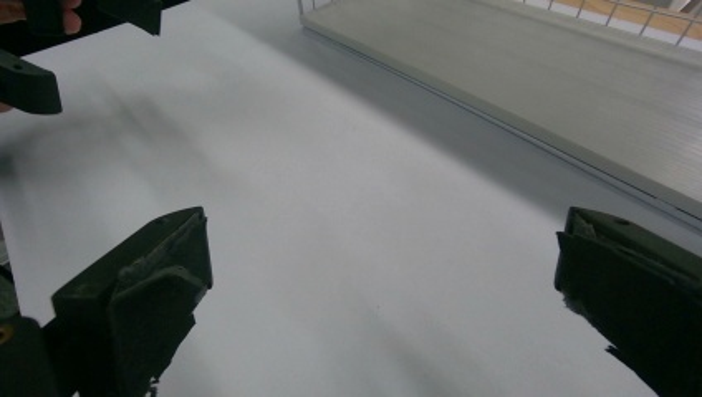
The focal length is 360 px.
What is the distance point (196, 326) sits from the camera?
180 millimetres

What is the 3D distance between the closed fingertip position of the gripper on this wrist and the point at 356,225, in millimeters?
99

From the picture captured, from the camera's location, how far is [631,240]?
0.075m

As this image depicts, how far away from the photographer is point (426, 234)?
0.204 m

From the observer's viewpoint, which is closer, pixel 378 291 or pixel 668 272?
pixel 668 272

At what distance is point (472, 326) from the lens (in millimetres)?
169

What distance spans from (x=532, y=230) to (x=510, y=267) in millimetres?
28

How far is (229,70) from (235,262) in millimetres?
208

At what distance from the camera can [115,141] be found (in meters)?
0.279

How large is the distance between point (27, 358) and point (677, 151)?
0.285 metres

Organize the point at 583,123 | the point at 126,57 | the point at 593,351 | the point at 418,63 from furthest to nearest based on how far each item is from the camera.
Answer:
1. the point at 126,57
2. the point at 418,63
3. the point at 583,123
4. the point at 593,351

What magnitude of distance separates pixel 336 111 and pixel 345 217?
10.3 cm

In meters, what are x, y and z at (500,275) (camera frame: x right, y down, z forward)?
(0.077, 0.040, 0.184)

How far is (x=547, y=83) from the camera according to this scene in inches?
10.07

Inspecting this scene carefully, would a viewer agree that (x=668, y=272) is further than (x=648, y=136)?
No

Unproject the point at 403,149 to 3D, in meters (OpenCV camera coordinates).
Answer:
(0.036, -0.033, 0.248)

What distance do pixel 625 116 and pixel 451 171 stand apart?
0.116 metres

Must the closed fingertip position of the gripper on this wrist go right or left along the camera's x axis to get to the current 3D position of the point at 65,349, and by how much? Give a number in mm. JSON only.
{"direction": "left", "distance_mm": 50}

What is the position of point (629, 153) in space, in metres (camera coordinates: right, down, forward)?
(0.163, -0.026, 0.208)

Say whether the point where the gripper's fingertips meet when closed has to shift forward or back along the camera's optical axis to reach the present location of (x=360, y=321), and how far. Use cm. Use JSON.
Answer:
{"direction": "forward", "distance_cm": 6.2}

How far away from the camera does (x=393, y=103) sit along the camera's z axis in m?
0.282

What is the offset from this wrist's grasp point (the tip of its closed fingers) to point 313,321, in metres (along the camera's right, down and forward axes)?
(-0.027, 0.054, 0.064)

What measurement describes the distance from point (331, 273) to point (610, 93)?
0.223 metres

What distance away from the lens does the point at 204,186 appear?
0.792 feet

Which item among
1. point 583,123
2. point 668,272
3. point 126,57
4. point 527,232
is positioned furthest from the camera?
point 126,57

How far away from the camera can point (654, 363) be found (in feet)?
0.226

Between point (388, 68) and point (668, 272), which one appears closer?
point (668, 272)
